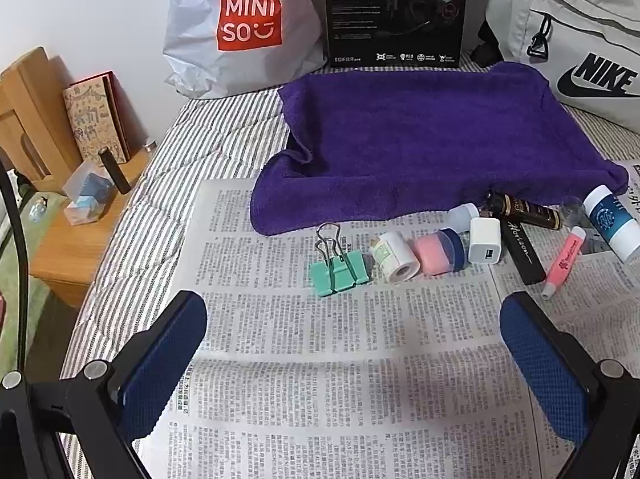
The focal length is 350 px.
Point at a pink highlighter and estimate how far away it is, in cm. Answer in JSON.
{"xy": [557, 275], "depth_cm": 24.5}
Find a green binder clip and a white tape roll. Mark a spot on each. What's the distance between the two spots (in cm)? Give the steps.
Green binder clip: pixel (341, 270), depth ~ 26.1 cm
White tape roll: pixel (392, 254), depth ~ 25.4 cm
Offset across the image ~ 4.0 cm
Depth offset = 26.1 - 25.4 = 0.7 cm
Total distance = sqrt(offset across the image**2 + depth offset**2) = sqrt(4.0**2 + 0.7**2) = 4.1 cm
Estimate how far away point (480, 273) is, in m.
0.27
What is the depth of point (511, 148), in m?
0.37
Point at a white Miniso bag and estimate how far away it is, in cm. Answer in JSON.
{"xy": [243, 28], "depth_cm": 39.4}
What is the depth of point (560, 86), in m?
0.42
